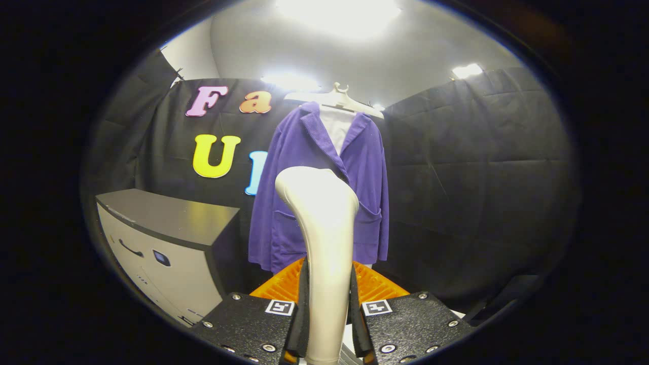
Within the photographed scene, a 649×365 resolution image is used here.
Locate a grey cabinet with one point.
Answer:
[167, 239]

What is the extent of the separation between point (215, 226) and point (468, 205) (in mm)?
894

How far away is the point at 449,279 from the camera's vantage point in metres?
0.52

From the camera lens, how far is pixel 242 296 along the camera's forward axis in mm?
65

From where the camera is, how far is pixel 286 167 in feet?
1.46

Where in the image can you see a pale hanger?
(338,98)

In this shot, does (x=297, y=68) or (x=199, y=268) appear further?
(x=297, y=68)

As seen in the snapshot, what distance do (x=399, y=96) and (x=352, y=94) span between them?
90.1 centimetres

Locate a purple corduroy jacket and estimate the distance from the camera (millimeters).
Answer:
(370, 177), 512 millimeters

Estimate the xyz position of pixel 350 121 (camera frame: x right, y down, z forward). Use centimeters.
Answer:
(7.3, -26.5, 52.2)

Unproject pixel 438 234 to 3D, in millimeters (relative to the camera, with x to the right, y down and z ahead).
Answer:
(537, 254, 653)

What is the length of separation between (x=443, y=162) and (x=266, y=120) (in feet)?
3.61

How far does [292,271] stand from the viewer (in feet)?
0.37

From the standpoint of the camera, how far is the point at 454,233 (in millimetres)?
574

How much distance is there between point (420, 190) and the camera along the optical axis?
804 mm

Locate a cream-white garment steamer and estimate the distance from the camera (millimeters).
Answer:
(322,228), 132 millimeters

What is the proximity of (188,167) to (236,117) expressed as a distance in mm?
481

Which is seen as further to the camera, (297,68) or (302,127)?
(297,68)

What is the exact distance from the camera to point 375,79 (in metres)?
2.08

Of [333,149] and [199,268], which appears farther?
[333,149]

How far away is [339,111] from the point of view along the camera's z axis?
51.2 centimetres
